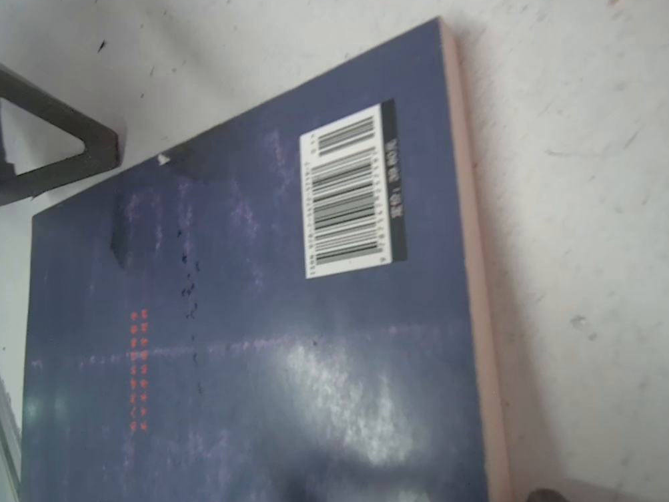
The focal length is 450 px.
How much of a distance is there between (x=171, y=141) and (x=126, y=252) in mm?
47

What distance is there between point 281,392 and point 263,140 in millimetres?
69

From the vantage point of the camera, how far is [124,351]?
0.513 ft

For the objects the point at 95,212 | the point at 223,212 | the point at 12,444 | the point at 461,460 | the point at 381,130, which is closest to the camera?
the point at 461,460

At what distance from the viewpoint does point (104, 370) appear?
0.528ft

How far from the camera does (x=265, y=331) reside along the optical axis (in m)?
0.124

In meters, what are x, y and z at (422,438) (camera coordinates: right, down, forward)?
(0.019, 0.038, 0.099)

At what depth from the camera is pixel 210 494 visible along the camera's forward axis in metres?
0.126

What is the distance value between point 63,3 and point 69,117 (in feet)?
0.346

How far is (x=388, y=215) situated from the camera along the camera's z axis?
0.110 meters

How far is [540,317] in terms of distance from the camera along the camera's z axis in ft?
0.343

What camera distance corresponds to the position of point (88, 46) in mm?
223

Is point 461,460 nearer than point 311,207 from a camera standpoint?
Yes

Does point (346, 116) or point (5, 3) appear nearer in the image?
point (346, 116)

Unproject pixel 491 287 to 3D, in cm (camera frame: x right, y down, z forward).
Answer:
(3.6, 0.8, 11.0)

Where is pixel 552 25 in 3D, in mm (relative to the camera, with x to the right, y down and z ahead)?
(50, -48, 112)

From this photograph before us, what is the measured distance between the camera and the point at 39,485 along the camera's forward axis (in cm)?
17.5

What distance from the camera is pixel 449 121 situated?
0.348 ft

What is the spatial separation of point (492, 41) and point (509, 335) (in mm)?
68

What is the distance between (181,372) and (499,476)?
94 mm

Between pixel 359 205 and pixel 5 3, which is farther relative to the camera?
pixel 5 3

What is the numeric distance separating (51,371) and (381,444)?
15.5cm

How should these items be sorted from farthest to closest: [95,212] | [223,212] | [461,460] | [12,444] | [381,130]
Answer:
1. [12,444]
2. [95,212]
3. [223,212]
4. [381,130]
5. [461,460]
